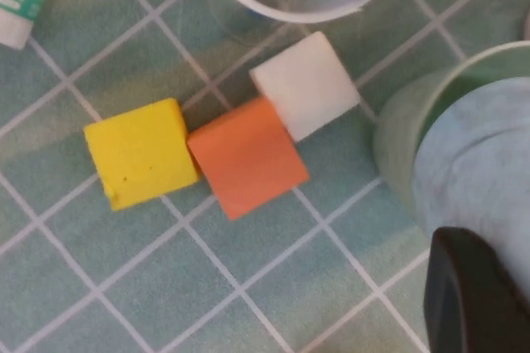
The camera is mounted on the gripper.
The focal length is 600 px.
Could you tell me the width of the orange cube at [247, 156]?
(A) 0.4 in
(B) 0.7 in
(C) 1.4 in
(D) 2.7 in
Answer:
C
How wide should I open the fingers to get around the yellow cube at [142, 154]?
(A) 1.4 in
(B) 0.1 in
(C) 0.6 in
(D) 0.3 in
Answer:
A
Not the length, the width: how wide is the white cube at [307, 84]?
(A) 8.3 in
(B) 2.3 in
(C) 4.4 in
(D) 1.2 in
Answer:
D
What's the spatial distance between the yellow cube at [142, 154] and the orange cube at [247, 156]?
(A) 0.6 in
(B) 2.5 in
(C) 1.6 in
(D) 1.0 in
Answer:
C
